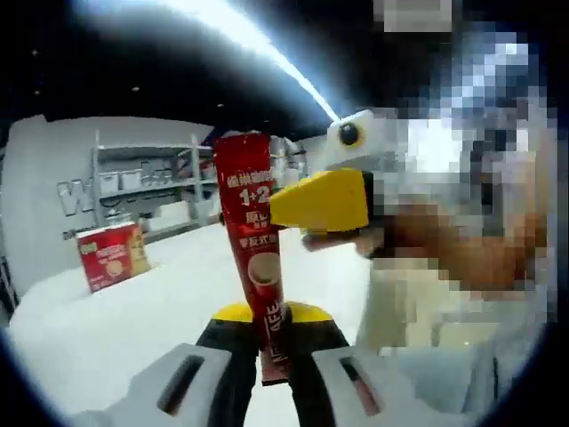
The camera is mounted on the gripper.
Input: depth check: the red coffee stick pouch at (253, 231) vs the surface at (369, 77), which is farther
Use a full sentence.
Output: Between the red coffee stick pouch at (253, 231) and the surface at (369, 77), the more distant from the lens is the surface at (369, 77).
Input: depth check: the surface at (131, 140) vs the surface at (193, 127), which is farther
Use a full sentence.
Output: Between the surface at (131, 140) and the surface at (193, 127), the more distant from the lens is the surface at (193, 127).
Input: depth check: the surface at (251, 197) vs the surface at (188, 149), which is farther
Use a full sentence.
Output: Between the surface at (251, 197) and the surface at (188, 149), the more distant from the lens is the surface at (188, 149).
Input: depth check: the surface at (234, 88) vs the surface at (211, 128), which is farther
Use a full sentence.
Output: Between the surface at (234, 88) and the surface at (211, 128), the more distant from the lens is the surface at (211, 128).
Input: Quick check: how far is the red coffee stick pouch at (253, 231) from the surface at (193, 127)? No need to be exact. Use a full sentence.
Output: The Euclidean distance from the red coffee stick pouch at (253, 231) to the surface at (193, 127) measures 393 cm.
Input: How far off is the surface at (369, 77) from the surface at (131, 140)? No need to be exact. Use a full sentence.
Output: Going straight from the surface at (131, 140) to the surface at (369, 77) covers 412 cm.
